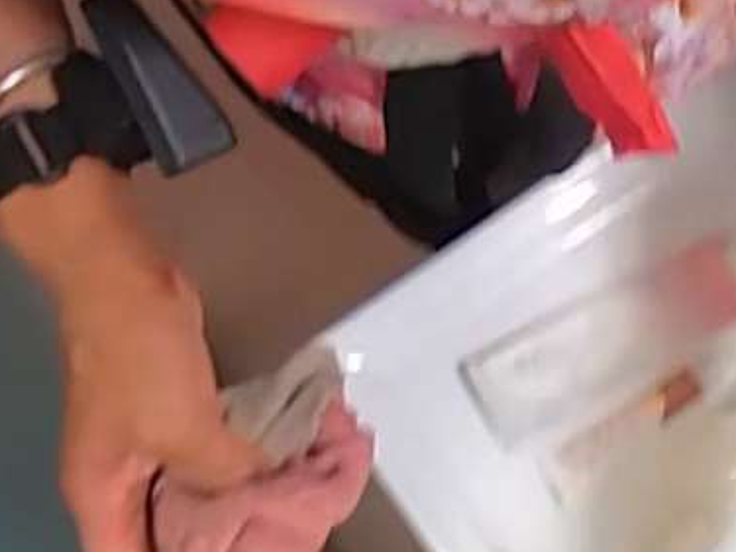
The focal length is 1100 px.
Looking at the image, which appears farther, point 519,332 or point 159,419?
point 519,332

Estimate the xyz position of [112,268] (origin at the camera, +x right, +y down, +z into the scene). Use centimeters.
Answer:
(-9.1, -0.3, 41.6)

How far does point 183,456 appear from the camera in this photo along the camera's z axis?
0.408 meters

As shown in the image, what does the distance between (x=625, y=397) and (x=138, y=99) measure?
0.315m

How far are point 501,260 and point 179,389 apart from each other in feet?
0.866

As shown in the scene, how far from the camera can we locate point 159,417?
1.345 ft

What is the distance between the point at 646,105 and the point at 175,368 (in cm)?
19.4

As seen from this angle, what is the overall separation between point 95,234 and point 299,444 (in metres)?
0.116

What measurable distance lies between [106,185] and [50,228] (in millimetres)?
25

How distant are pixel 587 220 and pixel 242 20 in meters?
0.308

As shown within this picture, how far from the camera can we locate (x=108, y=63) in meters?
0.401

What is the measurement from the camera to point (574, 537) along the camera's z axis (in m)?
0.586

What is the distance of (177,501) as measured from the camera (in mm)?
432

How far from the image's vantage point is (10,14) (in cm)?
41.2

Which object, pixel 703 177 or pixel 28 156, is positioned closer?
pixel 28 156

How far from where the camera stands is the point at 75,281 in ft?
1.366

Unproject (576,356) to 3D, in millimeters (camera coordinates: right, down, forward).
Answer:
(115, 45, 602)

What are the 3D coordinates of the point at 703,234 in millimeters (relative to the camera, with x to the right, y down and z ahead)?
(191, -23, 609)

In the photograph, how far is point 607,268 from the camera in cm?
61.6

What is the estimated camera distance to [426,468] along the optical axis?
59.8cm

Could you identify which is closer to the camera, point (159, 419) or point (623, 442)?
point (159, 419)
